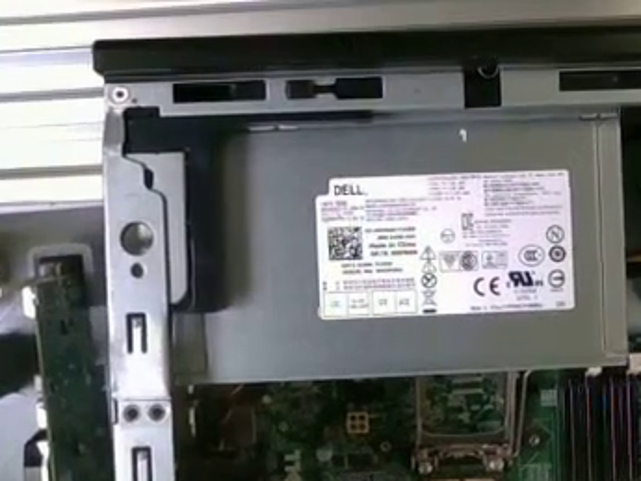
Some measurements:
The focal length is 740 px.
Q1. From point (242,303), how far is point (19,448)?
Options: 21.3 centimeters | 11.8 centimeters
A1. 21.3 centimeters

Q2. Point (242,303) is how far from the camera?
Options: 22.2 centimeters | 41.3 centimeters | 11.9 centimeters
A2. 22.2 centimeters

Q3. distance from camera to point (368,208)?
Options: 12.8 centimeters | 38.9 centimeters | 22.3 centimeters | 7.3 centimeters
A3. 22.3 centimeters

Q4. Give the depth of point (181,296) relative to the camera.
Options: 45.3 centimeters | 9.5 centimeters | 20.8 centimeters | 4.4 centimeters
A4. 20.8 centimeters

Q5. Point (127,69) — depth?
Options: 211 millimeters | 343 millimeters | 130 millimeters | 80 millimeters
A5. 211 millimeters

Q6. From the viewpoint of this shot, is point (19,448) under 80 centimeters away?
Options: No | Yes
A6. Yes

